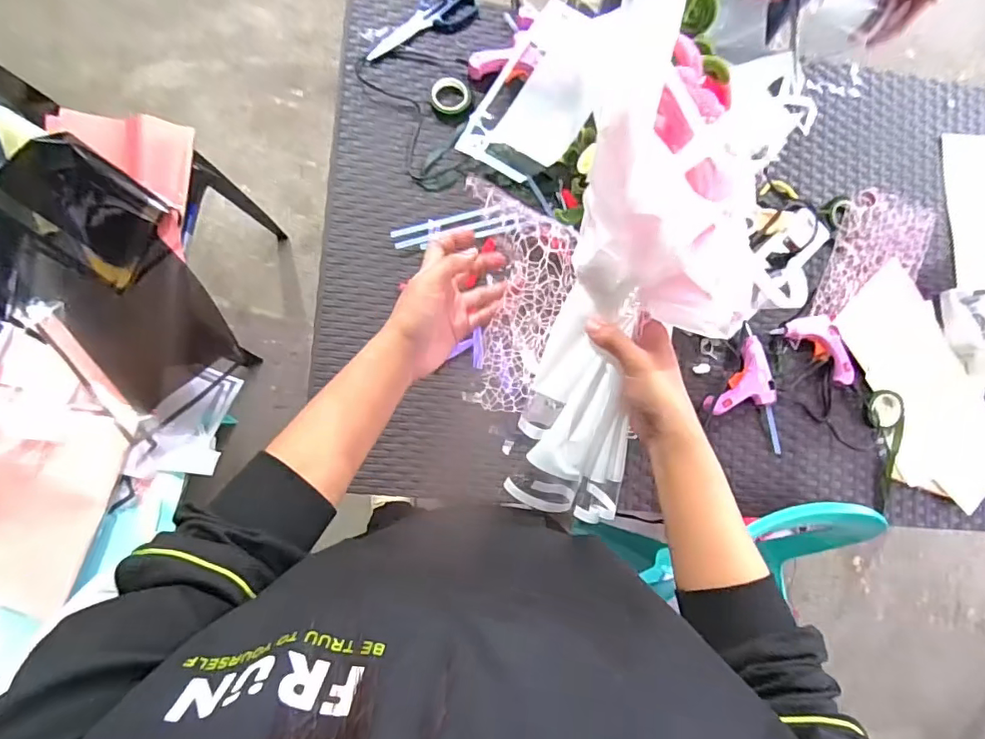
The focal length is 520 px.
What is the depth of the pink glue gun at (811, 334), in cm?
79.3
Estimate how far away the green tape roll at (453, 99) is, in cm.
75.4
